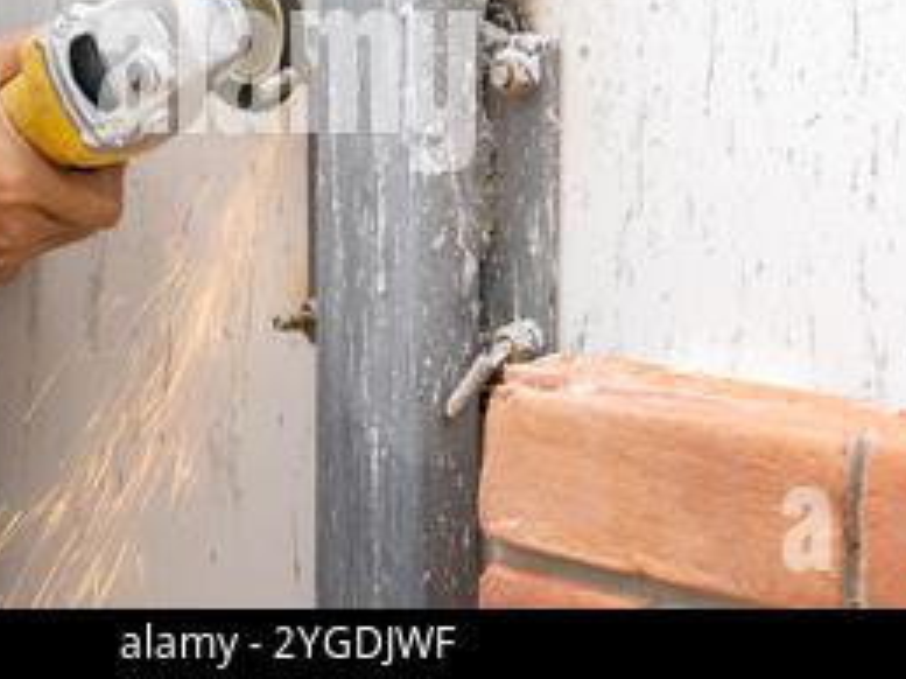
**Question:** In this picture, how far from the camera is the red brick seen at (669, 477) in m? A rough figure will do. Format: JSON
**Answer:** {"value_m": 1.2}

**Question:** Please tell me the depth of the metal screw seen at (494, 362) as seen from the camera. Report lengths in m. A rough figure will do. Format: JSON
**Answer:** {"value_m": 1.3}

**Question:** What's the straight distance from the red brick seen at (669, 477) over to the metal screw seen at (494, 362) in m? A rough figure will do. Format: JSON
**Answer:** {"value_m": 0.1}

